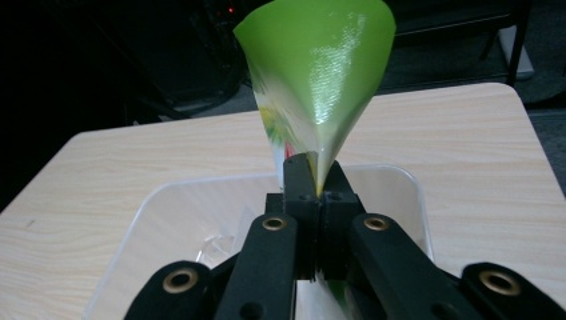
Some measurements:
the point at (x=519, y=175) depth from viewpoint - 10.3 inches
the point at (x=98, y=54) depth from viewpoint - 51.2 inches
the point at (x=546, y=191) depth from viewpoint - 9.7 inches
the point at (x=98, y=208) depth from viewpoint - 17.4 inches
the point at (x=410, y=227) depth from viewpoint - 8.3 inches
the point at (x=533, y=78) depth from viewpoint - 42.9 inches
